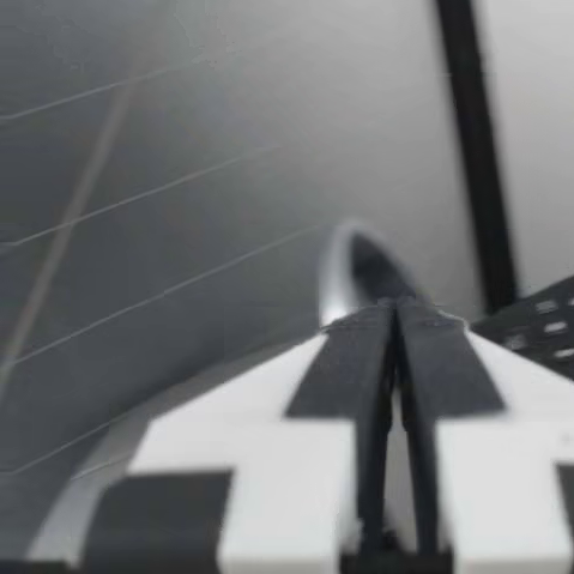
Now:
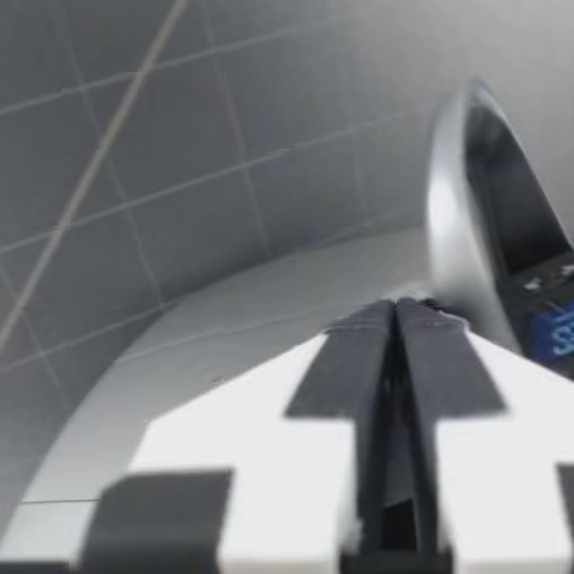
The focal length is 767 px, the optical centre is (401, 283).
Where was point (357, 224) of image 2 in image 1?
[270, 333]
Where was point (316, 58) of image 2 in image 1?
[221, 196]
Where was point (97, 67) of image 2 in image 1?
[31, 225]
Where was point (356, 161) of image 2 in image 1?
[264, 278]
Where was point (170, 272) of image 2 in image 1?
[105, 395]
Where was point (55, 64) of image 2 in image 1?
out of view
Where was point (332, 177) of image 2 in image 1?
[244, 295]
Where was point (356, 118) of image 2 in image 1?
[260, 242]
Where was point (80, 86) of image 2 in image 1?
[17, 243]
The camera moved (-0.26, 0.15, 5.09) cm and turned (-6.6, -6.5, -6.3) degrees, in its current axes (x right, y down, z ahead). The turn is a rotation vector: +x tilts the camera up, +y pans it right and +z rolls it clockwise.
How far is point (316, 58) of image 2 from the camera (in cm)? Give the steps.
Same point in image 1: (221, 196)
Lens distortion: small
Corrected for the turn = (221, 196) rotated by (6.6, 6.5, 6.3) degrees = (323, 93)
Parallax in y = 93 - 58 = 35 px
Pixels from centre = 93 - 283 = -190 px
Depth = (focal length * move down - pixels from centre * move ahead) / parallax = (767 * 0.15 - (-190) * 5.09) / 35 = (115.05 - (-967.1)) / 35 = 1082.15 / 35 = 30.9 cm
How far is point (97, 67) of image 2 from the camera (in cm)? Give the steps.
Same point in image 1: (31, 225)
Lens distortion: small
Corrected for the turn = (31, 225) rotated by (6.6, 6.5, 6.3) degrees = (140, 105)
Parallax in x = 140 - 97 = 43 px
Pixels from centre = 140 - 401 = -261 px
Depth = (focal length * move right - pixels from centre * move ahead) / parallax = (767 * (-0.26) - (-261) * 5.09) / 43 = (-199.42 - (-1328.49)) / 43 = 1129.07 / 43 = 26.3 cm
